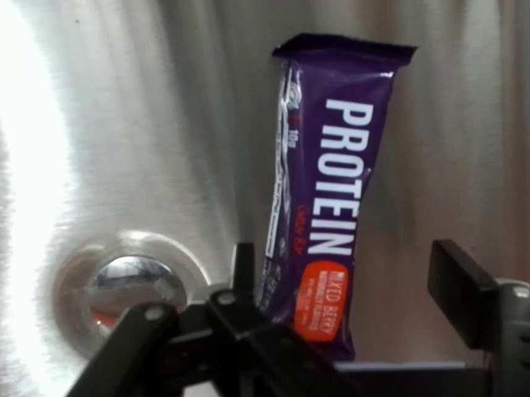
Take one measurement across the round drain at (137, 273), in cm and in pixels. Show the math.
Physical size ≈ 6.5 cm
Endpoints: (55, 315), (186, 249)
Size in pixels = sqrt((186 - 55)^2 + (315 - 249)^2) = 147 px
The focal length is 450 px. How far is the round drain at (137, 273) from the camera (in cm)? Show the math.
Depth = focal length * physical size / size in pixels = 450 * 6.5 / 147 = 19.9 cm
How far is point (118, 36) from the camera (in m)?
0.16
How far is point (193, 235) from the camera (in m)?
0.19
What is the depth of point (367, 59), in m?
0.15
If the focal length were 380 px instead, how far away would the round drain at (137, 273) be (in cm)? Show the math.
Depth = focal length * physical size / size in pixels = 380 * 6.5 / 147 = 16.8 cm
